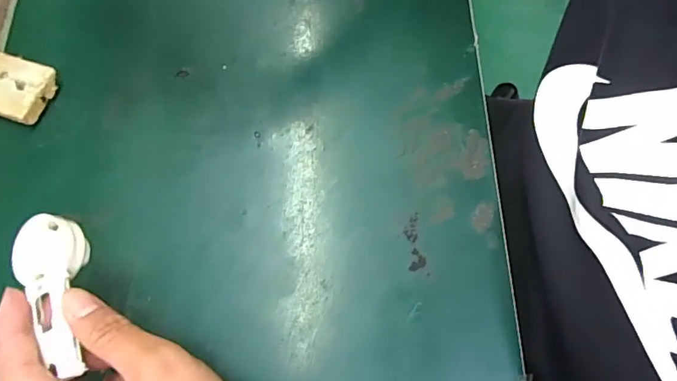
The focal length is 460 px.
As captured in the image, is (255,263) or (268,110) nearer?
(255,263)

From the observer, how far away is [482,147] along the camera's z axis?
353 millimetres

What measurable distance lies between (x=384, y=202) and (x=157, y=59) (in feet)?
0.730

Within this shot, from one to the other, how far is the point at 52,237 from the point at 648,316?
12.63 inches

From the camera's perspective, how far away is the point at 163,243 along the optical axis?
32.9 centimetres

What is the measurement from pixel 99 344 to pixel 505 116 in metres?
0.437

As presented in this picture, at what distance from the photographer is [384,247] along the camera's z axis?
0.329 metres

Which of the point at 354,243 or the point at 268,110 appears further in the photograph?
the point at 268,110

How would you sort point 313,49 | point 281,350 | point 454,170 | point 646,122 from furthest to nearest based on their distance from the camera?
point 313,49, point 454,170, point 281,350, point 646,122

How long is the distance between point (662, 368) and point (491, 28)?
122.6cm

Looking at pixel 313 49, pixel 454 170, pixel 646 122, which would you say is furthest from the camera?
pixel 313 49

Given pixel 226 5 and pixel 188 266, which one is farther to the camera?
pixel 226 5

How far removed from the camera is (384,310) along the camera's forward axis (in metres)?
0.314

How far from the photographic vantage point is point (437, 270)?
0.322 meters

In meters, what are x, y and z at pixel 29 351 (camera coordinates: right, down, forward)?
(-0.152, 0.079, 0.230)

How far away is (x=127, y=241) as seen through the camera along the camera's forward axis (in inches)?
12.90

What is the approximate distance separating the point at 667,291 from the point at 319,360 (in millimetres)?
201

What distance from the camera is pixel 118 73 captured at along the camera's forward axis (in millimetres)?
384

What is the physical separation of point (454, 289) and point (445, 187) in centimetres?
7.6

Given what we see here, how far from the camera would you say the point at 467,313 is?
1.027ft

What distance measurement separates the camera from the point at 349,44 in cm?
39.5

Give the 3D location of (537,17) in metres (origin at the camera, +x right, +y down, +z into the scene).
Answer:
(0.557, -0.481, 1.274)

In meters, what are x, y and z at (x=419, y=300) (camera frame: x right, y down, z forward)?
(0.056, 0.077, 0.316)
